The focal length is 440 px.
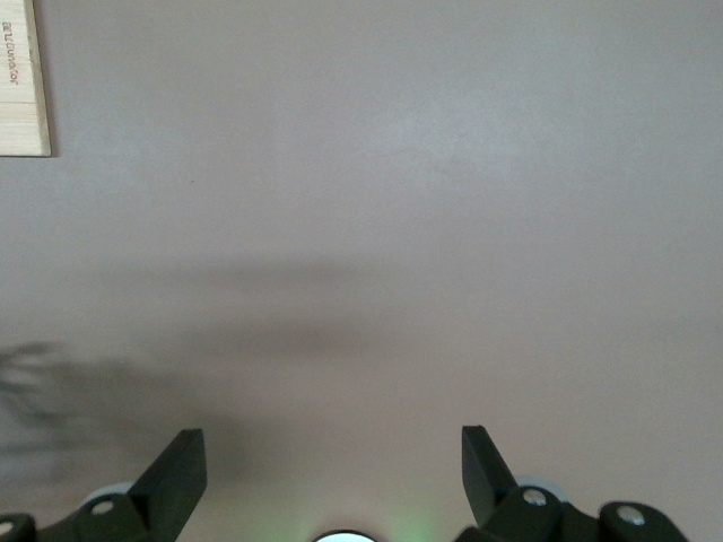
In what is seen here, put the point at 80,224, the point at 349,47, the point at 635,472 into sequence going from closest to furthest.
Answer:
the point at 349,47 < the point at 80,224 < the point at 635,472

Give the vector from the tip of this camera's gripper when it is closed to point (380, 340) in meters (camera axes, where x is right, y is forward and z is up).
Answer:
(0.033, 0.444, -0.034)

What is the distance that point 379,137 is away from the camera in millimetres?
559

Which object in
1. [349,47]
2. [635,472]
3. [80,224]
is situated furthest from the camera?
[635,472]

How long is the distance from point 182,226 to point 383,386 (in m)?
0.354

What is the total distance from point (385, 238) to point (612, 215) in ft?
0.982

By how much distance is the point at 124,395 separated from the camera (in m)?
0.632

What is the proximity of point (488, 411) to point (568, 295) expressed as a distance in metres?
0.198

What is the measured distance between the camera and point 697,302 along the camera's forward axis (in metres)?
0.587

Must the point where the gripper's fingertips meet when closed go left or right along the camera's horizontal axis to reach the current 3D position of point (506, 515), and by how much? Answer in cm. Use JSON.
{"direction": "right", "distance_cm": 4.3}

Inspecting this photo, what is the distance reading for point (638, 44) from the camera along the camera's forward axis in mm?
531

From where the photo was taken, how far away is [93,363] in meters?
0.624

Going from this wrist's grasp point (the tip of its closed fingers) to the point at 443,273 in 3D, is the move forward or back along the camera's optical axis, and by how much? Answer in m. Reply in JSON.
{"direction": "forward", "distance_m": 0.425}

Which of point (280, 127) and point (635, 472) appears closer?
point (280, 127)

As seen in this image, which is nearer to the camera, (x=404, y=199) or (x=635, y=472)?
(x=404, y=199)

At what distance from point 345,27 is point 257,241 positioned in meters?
0.291

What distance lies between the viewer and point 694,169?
0.556 m

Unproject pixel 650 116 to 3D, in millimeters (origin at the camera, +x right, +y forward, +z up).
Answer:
(361, 546, 197)

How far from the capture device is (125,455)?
649 mm

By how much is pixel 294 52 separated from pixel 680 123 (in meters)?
0.495

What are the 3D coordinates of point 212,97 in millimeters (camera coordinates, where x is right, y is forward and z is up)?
(-193, 555, 224)

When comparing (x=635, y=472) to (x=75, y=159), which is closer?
(x=75, y=159)

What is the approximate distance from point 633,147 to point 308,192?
42.0 centimetres

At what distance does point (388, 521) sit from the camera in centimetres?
65.9

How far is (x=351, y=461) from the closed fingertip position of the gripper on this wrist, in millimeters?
526

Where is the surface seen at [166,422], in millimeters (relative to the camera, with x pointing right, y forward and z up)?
(-290, 638, -221)

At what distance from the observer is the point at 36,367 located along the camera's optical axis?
0.627 meters
